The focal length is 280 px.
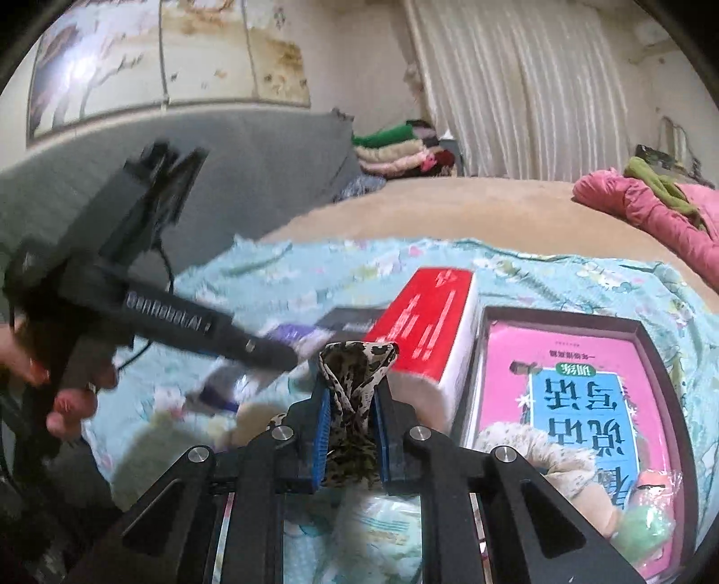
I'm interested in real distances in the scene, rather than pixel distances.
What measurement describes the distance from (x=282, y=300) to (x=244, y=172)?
715mm

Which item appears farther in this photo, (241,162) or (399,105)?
(399,105)

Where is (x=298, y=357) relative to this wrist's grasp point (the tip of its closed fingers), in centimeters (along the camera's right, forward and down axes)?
(-3.8, 4.8, -0.4)

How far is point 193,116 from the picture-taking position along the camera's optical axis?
68.5 centimetres

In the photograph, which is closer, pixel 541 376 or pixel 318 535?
pixel 318 535

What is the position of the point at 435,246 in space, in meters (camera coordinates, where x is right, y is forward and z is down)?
(0.171, 0.565, -0.129)

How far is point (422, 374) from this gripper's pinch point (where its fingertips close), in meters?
0.051

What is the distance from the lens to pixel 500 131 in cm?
197.7

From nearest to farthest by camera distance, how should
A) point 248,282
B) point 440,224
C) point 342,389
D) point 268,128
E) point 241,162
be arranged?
point 342,389
point 248,282
point 440,224
point 241,162
point 268,128

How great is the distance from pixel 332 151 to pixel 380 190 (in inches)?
14.98

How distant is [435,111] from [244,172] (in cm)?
217.6

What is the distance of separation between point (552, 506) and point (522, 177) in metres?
2.939

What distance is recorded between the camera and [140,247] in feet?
0.433

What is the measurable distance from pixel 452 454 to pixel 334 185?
5.088ft

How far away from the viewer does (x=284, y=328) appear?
8.16 inches

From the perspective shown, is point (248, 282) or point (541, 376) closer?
point (541, 376)

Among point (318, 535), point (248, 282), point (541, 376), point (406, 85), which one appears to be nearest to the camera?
point (318, 535)

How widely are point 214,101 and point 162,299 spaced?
1.396 metres

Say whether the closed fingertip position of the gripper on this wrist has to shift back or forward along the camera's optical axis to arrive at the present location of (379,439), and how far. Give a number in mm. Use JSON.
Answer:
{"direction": "back", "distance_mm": 48}

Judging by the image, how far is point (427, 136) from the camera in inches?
79.34

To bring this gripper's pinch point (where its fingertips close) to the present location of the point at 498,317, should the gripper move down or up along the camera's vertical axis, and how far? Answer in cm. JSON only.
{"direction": "up", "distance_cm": 2.5}

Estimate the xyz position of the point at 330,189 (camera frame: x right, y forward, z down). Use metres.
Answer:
(-0.131, 1.404, -0.636)

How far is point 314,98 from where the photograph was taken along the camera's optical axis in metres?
1.635

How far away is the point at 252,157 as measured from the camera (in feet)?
3.087

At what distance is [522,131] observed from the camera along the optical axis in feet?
6.176

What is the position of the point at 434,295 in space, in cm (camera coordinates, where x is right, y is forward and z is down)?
(7.3, 24.6, -1.1)

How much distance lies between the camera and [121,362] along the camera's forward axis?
0.361 metres
